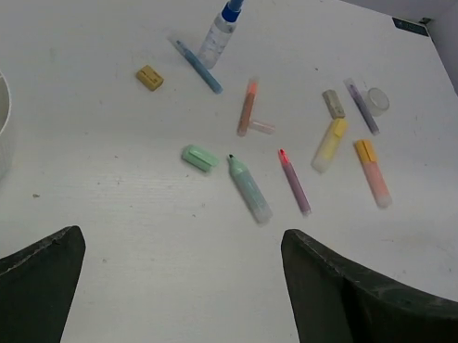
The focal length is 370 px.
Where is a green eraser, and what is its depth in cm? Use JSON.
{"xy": [202, 158], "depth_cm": 48.1}
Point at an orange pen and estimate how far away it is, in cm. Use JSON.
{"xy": [251, 91], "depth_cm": 57.6}
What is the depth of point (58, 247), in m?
0.13
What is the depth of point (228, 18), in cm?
48.9
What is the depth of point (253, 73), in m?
0.60
